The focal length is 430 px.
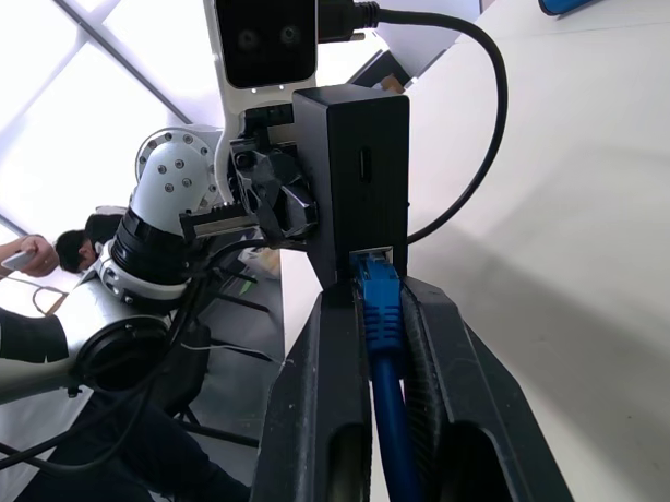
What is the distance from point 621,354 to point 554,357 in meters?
0.028

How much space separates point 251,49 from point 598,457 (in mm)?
206

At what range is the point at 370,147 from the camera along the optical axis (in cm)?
9.8

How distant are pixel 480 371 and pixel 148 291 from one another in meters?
0.261

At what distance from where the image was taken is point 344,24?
0.573 ft

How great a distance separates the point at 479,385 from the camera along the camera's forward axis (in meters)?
0.063

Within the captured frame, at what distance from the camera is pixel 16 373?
0.857 feet

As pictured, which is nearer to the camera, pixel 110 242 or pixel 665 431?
pixel 665 431

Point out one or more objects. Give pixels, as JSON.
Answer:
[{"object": "blue Ethernet cable", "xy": [383, 320]}]

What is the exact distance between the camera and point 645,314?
0.627 feet

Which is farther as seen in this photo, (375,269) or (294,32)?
(294,32)

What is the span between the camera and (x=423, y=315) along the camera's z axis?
0.075 meters

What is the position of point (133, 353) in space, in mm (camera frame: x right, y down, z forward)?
(-136, 69, 288)

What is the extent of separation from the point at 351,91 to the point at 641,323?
0.171 meters

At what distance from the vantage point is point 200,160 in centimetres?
25.4

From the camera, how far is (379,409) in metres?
0.073

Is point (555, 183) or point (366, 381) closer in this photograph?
point (366, 381)

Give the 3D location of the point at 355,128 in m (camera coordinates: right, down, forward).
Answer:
(0.004, -0.027, 0.096)
